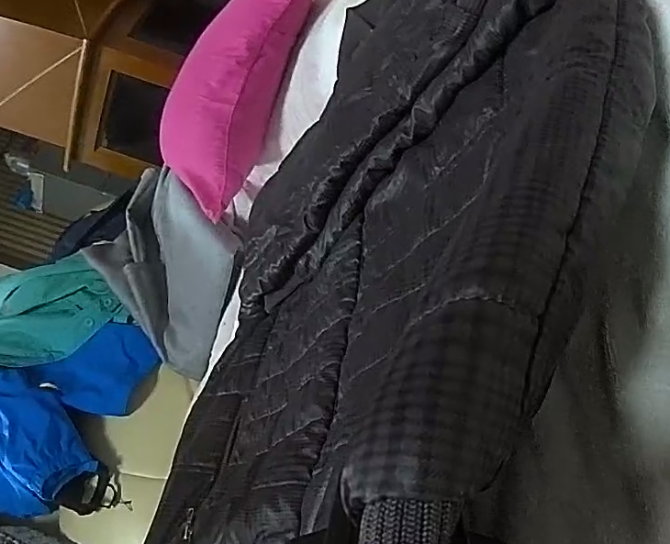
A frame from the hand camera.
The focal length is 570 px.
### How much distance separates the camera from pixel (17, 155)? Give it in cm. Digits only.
385.1

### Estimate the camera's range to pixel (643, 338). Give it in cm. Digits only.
17.2

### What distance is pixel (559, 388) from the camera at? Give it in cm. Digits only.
20.0

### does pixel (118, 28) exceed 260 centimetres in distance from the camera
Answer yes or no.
No

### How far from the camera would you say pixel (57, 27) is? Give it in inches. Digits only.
40.4

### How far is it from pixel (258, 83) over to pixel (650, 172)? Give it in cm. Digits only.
64.2

